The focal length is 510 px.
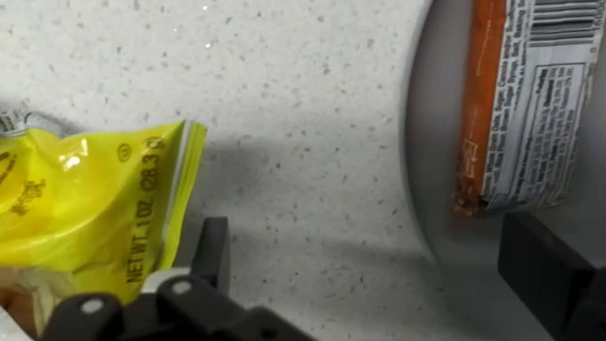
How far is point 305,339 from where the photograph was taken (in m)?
0.09

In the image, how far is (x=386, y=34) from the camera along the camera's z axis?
0.21 m

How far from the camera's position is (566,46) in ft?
0.59

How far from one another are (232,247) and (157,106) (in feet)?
0.24

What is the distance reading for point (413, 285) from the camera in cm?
24.7

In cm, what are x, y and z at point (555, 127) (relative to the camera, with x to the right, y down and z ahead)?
(9.1, -1.5, 18.9)

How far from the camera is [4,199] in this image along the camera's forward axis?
18.7cm

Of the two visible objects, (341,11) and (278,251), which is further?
(278,251)

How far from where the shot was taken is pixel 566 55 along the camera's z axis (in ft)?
0.59

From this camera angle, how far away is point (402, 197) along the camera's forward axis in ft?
0.76

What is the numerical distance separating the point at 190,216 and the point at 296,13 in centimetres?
10.3

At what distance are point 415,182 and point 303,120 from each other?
5.4 cm

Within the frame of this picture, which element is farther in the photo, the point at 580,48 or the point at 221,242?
the point at 580,48

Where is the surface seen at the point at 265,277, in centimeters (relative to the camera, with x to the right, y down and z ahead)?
(-1.8, 5.2, 24.5)

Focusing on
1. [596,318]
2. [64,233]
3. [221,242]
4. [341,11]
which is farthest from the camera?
[341,11]

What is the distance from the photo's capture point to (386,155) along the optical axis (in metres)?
0.22

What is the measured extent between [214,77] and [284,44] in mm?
33

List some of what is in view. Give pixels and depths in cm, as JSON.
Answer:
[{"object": "yellow chip bag", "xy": [30, 198], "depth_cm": 18.6}, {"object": "wrapped bar", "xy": [549, 93], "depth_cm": 18.4}, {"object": "grey plate", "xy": [431, 141], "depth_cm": 21.5}]
